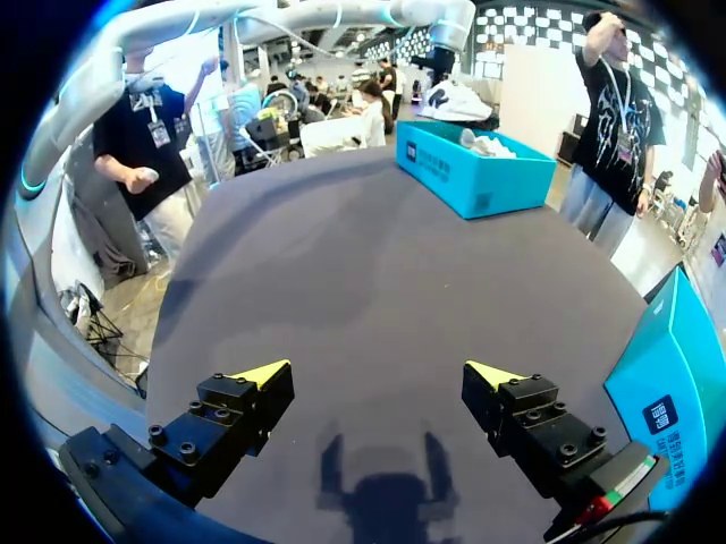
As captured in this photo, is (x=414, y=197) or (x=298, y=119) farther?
(x=298, y=119)

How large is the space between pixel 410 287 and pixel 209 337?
12.26 inches

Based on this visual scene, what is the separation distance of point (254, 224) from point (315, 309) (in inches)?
11.69

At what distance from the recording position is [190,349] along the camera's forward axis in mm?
263

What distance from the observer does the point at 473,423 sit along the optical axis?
0.21 m

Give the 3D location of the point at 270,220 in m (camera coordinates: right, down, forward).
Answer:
(-0.242, -0.130, 0.484)

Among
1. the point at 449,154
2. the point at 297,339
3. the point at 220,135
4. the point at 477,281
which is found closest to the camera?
the point at 297,339

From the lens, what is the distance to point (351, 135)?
1506mm

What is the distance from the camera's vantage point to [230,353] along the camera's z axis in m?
0.27

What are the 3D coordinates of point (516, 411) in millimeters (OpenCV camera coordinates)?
(46, 44, 61)

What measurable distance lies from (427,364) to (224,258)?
1.347ft

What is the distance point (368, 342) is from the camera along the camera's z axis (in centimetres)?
28.4

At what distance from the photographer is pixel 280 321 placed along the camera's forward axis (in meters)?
0.30

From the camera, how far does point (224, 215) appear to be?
0.52 meters

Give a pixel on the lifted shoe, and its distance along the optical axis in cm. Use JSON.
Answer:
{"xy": [454, 103], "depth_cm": 38.9}

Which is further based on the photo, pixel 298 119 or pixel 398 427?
pixel 298 119

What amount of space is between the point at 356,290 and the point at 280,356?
0.14m

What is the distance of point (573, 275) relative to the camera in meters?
0.35
